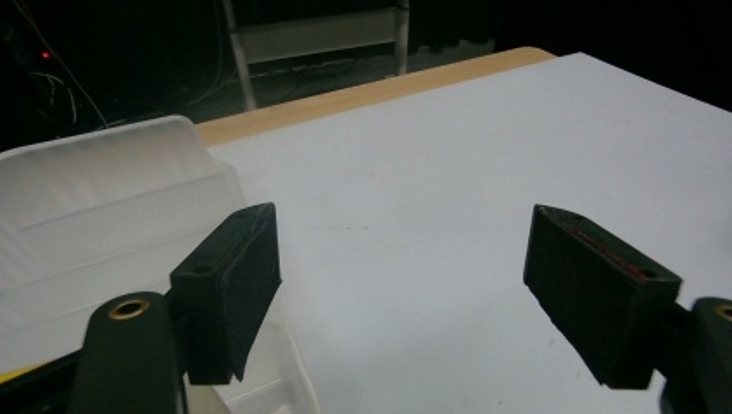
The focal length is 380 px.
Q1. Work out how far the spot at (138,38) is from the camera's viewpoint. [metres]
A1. 1.272

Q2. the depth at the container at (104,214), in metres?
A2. 0.240

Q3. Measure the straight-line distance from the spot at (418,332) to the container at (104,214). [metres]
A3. 0.216

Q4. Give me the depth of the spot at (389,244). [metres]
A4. 0.294

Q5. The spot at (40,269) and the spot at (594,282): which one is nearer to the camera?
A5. spot at (594,282)

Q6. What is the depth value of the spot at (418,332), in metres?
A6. 0.240

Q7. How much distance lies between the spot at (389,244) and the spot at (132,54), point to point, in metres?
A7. 1.450

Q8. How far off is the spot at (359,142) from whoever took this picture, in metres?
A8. 0.395

